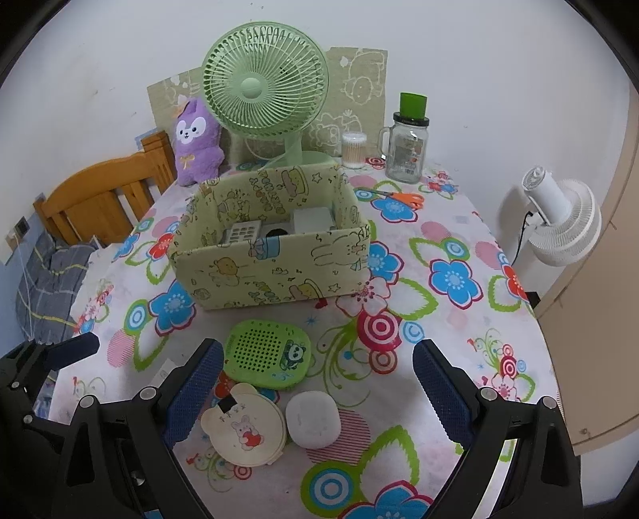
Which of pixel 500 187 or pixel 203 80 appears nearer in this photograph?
pixel 203 80

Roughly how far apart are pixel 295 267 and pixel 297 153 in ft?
1.077

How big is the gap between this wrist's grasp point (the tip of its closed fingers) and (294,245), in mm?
104

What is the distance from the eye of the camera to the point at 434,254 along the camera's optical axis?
1.058 ft

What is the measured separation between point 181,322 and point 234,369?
0.339 ft

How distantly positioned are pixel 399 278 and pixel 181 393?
275 millimetres

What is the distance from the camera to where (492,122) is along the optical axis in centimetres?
43.6

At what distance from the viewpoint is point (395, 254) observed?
1.067 feet

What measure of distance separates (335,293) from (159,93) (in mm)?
658

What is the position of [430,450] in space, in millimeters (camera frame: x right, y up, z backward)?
(102, -160, -162)

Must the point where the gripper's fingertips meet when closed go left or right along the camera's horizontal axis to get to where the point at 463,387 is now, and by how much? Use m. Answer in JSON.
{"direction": "right", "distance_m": 0.051}

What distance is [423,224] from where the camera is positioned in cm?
37.0

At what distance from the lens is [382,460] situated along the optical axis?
16.3 centimetres

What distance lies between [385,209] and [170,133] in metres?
0.587

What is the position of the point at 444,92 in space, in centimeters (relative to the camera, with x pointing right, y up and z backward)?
(30.2, 43.4, -40.9)

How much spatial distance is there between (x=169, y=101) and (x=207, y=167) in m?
0.246

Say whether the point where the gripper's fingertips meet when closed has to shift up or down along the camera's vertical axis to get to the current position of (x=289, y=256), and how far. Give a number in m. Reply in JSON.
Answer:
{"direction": "up", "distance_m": 0.052}

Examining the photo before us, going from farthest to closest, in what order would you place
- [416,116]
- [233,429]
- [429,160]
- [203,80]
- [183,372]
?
[429,160] → [416,116] → [203,80] → [233,429] → [183,372]

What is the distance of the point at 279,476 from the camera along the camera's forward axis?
0.516 feet

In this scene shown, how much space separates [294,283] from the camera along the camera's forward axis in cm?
24.9

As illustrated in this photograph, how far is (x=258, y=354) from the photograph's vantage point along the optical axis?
0.232 m

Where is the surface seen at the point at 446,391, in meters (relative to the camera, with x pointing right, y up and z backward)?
(0.048, -0.044, -0.075)

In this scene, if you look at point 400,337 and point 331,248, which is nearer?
point 331,248

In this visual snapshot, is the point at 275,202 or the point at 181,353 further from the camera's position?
the point at 275,202

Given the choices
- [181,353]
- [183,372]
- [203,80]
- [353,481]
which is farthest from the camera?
[203,80]

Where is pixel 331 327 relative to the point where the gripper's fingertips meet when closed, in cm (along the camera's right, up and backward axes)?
(1.4, -2.0, -12.7)

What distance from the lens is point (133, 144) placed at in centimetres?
49.8
